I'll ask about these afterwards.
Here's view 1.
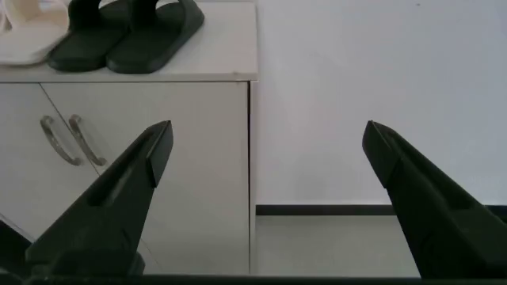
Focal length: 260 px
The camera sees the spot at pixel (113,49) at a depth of 14.6in.
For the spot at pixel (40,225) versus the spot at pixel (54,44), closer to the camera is the spot at pixel (54,44).
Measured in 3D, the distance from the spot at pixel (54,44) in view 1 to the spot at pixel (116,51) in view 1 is 4.3in.
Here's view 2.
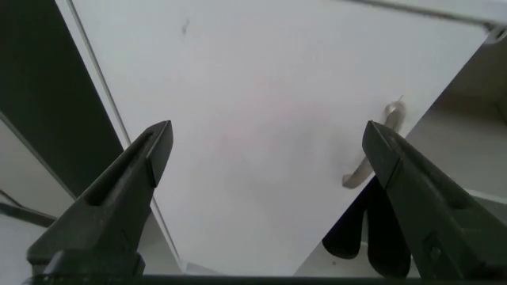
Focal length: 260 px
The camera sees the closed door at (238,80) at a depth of 11.3in.
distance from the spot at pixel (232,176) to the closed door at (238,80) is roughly 6.9in
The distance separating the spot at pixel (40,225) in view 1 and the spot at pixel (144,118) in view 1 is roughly 16.9in.
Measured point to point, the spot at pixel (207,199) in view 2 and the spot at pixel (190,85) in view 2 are 9.6in apart.
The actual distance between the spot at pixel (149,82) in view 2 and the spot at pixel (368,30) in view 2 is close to 9.7in.
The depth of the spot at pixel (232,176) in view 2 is 16.1in.
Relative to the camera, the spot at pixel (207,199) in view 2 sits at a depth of 18.8in.
